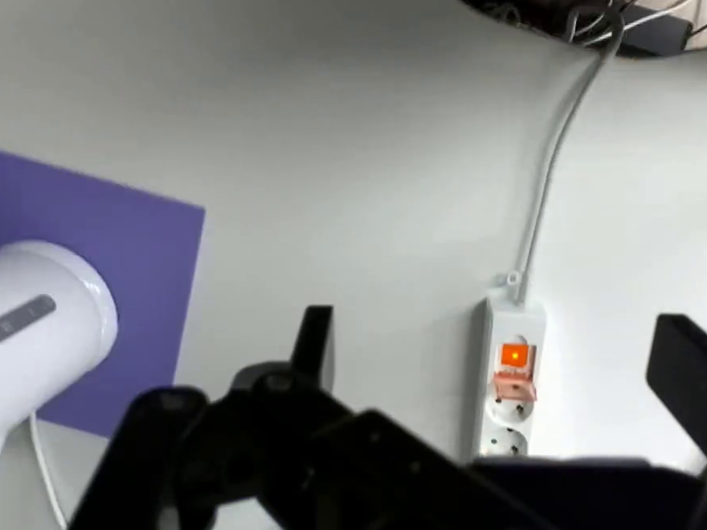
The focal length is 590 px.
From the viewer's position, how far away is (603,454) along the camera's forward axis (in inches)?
21.52

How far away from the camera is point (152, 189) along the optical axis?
1.697ft

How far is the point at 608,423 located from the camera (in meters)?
0.535

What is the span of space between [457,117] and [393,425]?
1.344 feet

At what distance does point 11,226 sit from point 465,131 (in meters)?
0.407

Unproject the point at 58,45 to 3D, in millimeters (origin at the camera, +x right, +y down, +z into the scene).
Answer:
(-238, -178, 490)

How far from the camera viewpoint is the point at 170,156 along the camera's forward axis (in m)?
0.507

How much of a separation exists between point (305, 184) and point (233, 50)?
0.120 m

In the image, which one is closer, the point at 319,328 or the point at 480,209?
the point at 319,328

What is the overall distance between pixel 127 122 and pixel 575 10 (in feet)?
1.214

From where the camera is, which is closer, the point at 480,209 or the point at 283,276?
the point at 480,209

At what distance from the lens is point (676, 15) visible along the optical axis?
0.435m

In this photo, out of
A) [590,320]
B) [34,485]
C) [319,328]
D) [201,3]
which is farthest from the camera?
[34,485]

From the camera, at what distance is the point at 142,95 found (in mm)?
494

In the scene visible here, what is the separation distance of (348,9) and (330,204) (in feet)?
0.507

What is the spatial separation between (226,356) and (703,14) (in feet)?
1.603

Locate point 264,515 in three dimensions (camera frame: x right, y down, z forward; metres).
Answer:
(-0.090, 0.256, 0.608)

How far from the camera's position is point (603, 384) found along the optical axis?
52.5 centimetres

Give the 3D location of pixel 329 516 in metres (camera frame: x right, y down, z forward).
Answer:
(-0.004, 0.042, 0.099)

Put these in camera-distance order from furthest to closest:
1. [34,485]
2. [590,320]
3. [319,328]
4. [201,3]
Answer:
[34,485] > [590,320] > [201,3] > [319,328]

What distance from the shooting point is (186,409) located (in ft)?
0.348

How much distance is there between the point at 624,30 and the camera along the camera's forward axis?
44.1 centimetres
